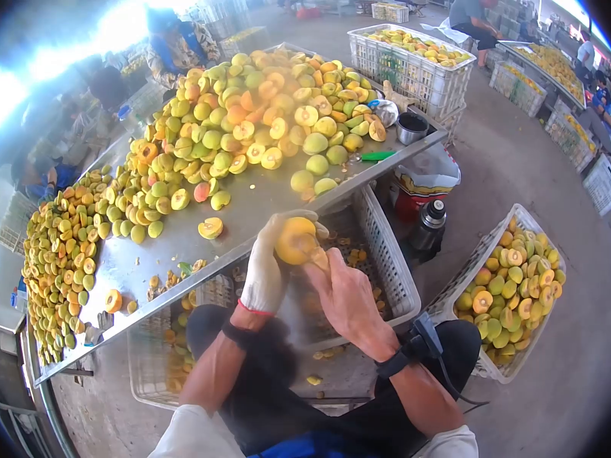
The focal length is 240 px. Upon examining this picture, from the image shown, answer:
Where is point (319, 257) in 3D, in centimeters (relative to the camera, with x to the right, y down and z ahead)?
(1.8, 3.7, 30.4)

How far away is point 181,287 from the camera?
1.539 ft

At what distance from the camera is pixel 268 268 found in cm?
28.8

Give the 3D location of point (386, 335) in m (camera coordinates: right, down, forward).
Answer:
(0.110, 0.144, 0.281)

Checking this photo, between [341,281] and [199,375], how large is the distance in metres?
0.272

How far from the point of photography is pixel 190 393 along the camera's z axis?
0.291 meters

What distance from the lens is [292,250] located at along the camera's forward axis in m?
0.311

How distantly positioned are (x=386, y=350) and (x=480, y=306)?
1.496ft

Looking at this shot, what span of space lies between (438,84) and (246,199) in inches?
33.34

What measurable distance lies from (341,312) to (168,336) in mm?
927

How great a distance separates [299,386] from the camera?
718 mm

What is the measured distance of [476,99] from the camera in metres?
1.296

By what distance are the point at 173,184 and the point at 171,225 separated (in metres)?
0.141

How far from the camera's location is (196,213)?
635mm

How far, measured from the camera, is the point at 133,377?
0.554 m

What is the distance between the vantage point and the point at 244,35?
2378 millimetres

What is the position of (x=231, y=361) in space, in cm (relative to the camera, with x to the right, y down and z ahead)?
(-11.1, 19.9, 29.9)

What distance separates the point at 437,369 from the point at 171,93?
5.311 ft
